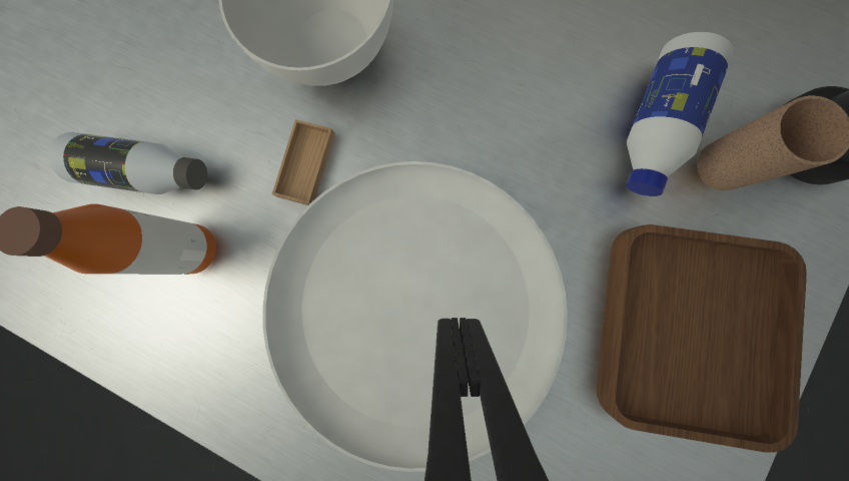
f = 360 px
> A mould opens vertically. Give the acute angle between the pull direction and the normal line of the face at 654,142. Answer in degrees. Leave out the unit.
44
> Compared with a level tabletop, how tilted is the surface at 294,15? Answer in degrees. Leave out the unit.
47
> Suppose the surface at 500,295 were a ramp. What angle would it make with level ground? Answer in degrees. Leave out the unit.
0
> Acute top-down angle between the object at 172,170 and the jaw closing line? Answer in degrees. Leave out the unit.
8
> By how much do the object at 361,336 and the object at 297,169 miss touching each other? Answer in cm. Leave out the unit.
1.2
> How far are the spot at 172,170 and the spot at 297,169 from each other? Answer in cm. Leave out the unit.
11.2
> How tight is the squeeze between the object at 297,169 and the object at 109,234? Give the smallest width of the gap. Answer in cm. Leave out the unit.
7.7
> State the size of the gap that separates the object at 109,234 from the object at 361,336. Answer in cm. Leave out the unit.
7.3
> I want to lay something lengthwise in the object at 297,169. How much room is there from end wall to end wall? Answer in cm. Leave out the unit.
7.5
